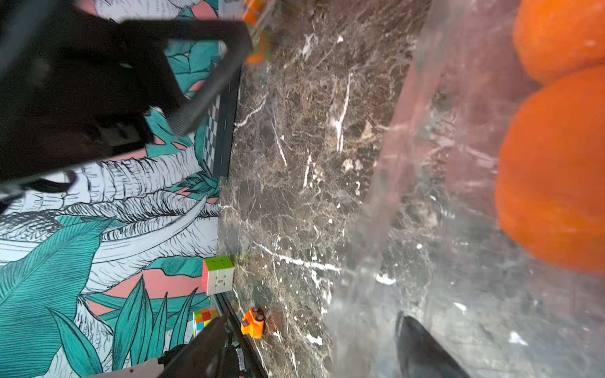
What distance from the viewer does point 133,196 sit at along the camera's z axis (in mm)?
589

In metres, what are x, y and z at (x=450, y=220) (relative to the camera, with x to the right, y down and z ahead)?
(0.097, 0.019, 0.148)

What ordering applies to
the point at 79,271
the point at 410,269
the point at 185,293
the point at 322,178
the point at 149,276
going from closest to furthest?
the point at 410,269, the point at 322,178, the point at 79,271, the point at 149,276, the point at 185,293

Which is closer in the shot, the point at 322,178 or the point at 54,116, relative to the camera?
the point at 54,116

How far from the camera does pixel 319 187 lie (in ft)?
0.875

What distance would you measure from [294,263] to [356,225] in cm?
12.7

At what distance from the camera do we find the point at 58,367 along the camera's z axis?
0.559 m

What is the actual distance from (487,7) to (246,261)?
0.462 meters

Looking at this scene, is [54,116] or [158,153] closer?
[54,116]

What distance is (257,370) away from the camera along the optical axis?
15.81 inches

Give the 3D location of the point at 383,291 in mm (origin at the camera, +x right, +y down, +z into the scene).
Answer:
(68, 80, 190)

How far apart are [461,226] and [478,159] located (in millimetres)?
39

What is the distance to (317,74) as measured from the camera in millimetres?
274

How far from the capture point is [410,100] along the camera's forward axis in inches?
6.84

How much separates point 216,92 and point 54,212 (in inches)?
24.33

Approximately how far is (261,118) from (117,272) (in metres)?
0.532

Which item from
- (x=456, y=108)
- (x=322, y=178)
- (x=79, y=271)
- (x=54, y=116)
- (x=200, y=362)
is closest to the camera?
(x=200, y=362)

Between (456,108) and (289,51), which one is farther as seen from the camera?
(289,51)

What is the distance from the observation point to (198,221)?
0.680 meters

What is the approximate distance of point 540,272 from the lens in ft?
0.367

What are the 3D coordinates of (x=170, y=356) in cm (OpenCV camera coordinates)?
(-22.9, 27.1, 40.5)

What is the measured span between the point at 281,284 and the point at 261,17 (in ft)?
1.039

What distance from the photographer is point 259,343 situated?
0.403 m
